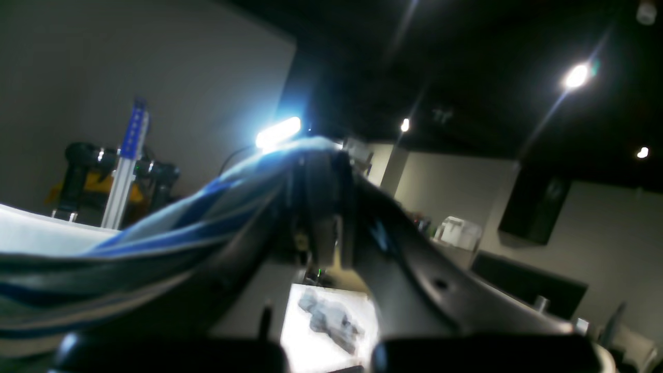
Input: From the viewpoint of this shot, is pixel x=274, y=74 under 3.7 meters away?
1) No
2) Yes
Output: 2) Yes
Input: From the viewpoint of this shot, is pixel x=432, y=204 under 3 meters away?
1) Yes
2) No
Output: 2) No
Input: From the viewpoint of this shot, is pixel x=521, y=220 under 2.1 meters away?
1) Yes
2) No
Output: 2) No
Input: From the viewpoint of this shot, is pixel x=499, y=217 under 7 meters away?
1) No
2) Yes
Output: 2) Yes
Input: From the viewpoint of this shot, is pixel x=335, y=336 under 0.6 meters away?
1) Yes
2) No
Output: 2) No
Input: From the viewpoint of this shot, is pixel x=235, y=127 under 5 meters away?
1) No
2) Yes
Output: 2) Yes
